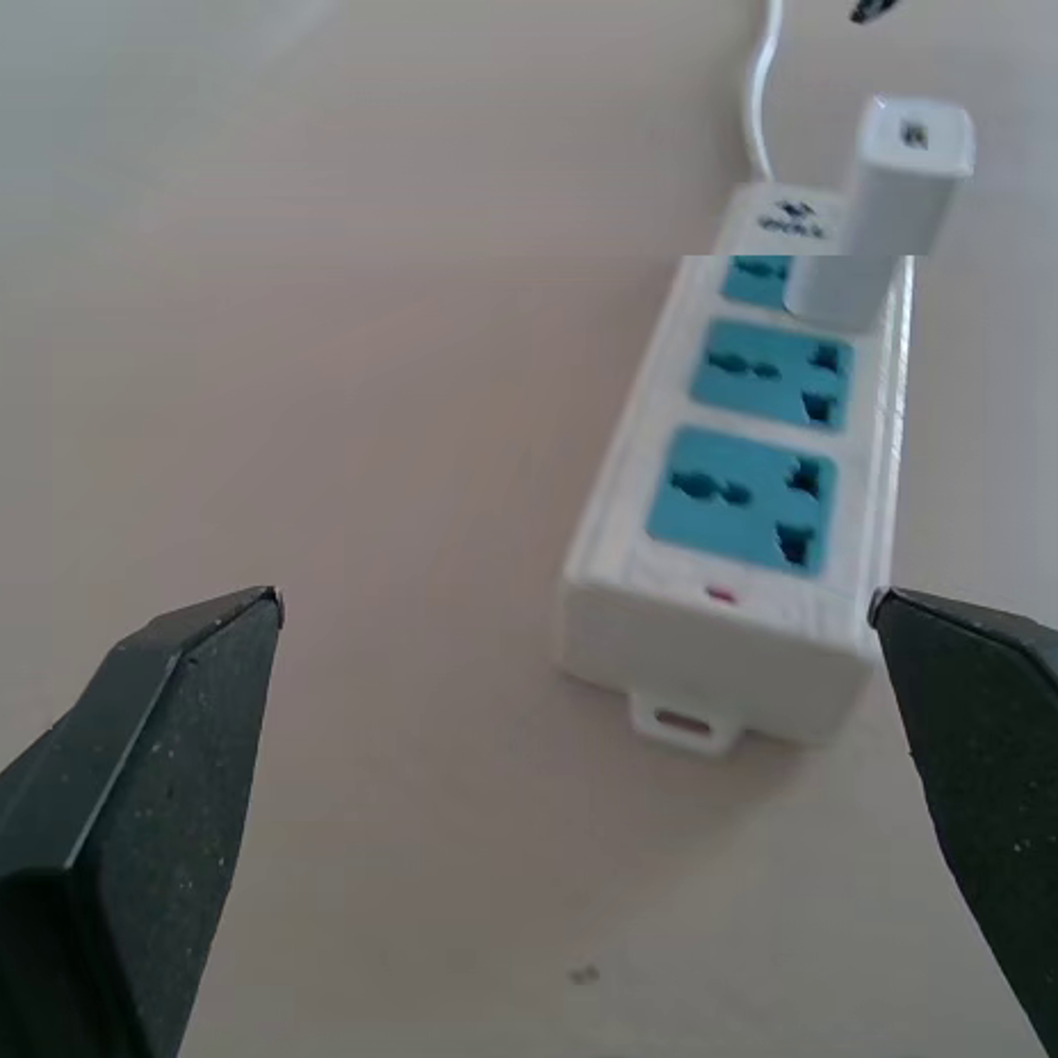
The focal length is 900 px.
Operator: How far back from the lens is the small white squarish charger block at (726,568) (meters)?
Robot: 0.159 m
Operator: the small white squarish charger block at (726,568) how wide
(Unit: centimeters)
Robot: 5.5 cm
